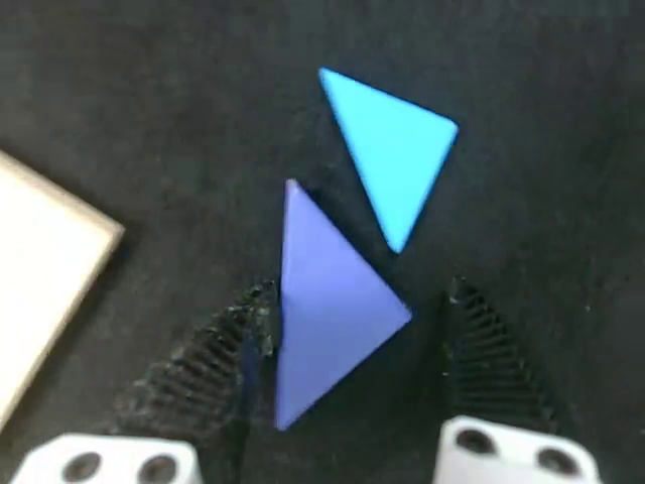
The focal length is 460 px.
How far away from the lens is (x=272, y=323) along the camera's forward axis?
0.11 metres

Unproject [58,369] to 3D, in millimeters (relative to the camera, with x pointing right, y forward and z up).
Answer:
(-67, 120, -35)

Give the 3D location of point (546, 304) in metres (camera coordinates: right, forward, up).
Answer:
(0.067, 0.133, -0.020)

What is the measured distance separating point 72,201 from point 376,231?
0.249 feet

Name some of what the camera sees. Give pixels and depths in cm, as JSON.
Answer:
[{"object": "counter", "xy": [151, 101], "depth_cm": 10.9}, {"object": "light blue triangle", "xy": [392, 151], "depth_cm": 11.0}, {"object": "purple triangle", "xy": [324, 303], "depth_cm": 11.9}]

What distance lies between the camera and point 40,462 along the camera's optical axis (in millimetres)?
72

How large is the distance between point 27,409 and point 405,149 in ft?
0.39

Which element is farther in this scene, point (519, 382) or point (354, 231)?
point (354, 231)

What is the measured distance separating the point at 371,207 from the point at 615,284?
0.08 metres

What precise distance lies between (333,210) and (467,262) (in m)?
0.04

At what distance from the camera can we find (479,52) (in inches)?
4.58

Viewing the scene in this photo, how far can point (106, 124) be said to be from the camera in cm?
10.9

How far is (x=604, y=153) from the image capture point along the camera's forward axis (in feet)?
0.41

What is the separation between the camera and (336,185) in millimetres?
119

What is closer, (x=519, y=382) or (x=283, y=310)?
(x=519, y=382)

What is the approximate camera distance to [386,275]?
12.6 cm

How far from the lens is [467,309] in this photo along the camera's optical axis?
4.42 inches

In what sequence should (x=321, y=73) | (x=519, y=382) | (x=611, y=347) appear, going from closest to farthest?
(x=519, y=382) < (x=321, y=73) < (x=611, y=347)
